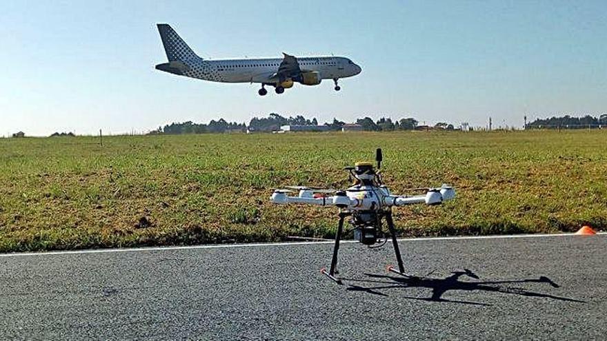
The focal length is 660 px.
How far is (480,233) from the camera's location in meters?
8.20

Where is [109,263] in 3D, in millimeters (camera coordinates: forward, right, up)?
(6434, -1904, -913)

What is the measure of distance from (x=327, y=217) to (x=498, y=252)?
10.6ft

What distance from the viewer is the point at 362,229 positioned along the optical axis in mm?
5324

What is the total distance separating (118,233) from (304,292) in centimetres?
377

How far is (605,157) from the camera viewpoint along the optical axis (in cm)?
1955

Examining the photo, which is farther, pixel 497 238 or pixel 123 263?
pixel 497 238

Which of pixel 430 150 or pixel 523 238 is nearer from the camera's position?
pixel 523 238

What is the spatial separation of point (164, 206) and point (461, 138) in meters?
34.7

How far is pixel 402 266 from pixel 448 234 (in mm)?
2602

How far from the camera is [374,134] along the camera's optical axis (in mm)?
50312

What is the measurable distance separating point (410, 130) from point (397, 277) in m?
56.2

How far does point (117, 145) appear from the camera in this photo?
1428 inches

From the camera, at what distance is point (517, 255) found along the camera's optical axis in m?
6.56

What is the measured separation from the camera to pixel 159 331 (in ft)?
14.4

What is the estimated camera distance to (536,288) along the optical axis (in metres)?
5.25

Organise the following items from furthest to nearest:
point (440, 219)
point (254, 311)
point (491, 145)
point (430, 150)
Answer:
point (491, 145) → point (430, 150) → point (440, 219) → point (254, 311)

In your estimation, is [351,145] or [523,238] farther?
[351,145]

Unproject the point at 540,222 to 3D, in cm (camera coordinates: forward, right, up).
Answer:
(866, 313, -69)

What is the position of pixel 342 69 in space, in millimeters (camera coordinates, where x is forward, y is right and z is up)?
(32344, 1921, 4964)

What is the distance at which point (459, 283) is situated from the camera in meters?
5.46

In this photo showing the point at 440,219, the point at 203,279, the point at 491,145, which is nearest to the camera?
the point at 203,279

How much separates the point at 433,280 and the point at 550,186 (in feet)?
25.8
